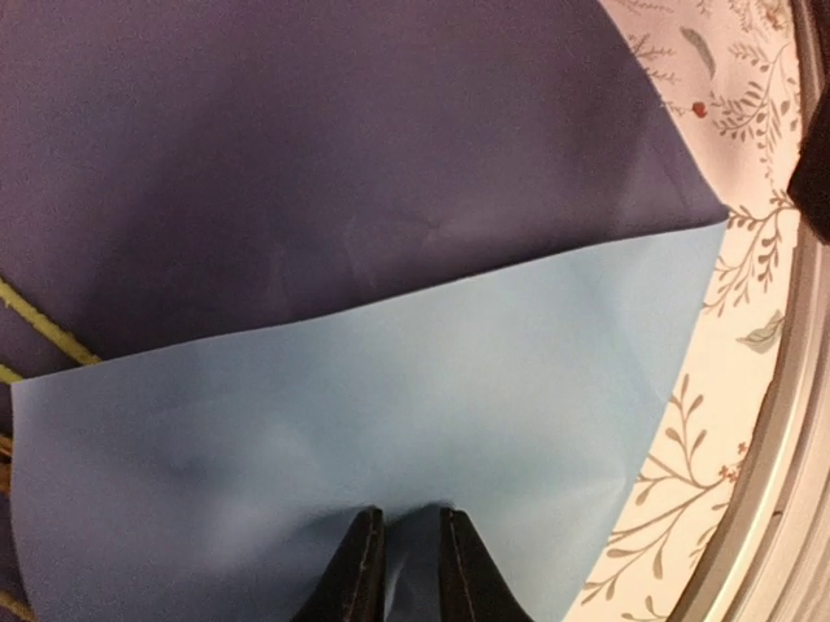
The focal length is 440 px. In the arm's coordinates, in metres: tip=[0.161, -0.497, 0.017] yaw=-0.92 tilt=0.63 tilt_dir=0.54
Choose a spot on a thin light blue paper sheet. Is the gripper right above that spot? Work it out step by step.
Thin light blue paper sheet: at (195, 476)
Spot straight below the gripper: (409, 516)
Error right in the image: about -0.051 m
Error up in the image: about 0.011 m
Image right, in the arm's axes = (cos(yaw), sin(yaw)) = (cos(-0.92), sin(-0.92)) = (0.606, -0.796)
Image up, in the arm's axes = (-sin(yaw), cos(yaw)) = (0.796, 0.606)
Move = error right * image right + error up * image up = -0.051 * (0.606, -0.796) + 0.011 * (0.796, 0.606) = (-0.022, 0.047) m
Goal = tip + move = (0.161, -0.497) + (-0.022, 0.047) = (0.139, -0.450) m
Length of the move = sqrt((-0.022)^2 + 0.047^2) = 0.052 m
Lined up (within 0.02 m)? 0.052 >= 0.02, so no
